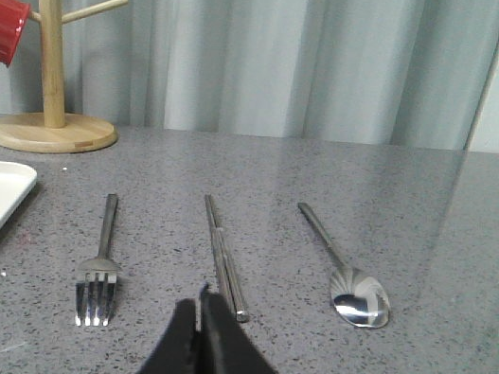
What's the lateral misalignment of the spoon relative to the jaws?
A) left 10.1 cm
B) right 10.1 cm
B)
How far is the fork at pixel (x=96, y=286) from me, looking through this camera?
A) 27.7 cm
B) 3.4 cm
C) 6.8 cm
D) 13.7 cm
A)
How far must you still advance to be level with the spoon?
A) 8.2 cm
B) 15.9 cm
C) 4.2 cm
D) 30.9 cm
B)
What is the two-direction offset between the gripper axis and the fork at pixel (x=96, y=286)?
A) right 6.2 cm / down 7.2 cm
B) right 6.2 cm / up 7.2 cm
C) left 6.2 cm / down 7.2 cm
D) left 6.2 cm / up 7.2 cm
C)
